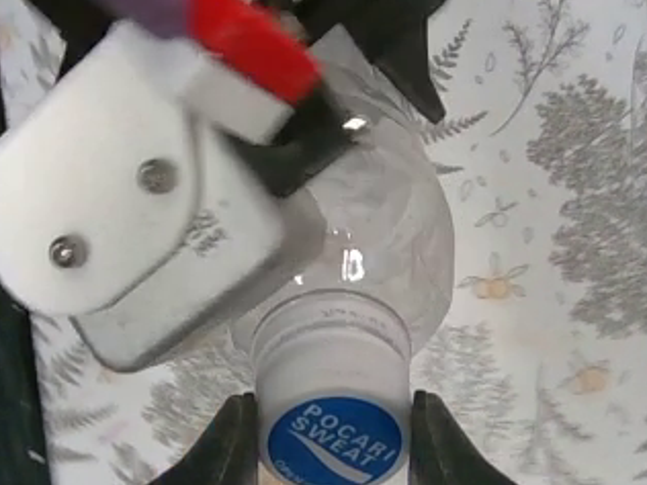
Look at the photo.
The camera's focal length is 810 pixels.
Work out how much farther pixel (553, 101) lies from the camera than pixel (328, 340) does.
About 24.2 cm.

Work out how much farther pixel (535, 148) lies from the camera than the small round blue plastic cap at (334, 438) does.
About 24.6 cm.

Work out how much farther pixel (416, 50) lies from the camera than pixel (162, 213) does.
About 10.4 cm.

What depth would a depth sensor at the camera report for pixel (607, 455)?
About 36.5 cm.

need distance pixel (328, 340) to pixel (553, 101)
About 27.6 cm.

